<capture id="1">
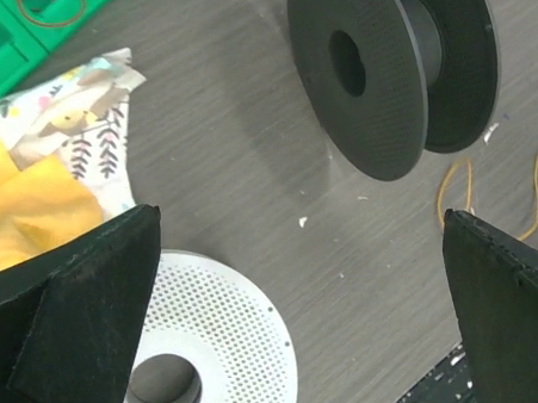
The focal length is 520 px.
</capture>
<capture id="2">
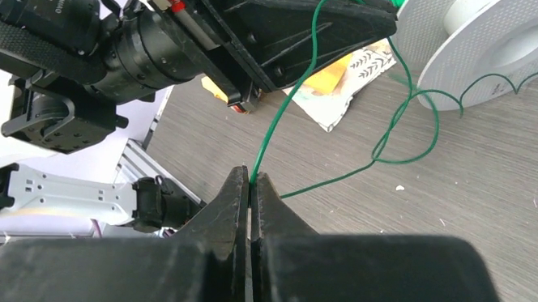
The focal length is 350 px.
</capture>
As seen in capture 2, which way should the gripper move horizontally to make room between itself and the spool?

left

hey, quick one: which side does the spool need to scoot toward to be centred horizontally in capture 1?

left

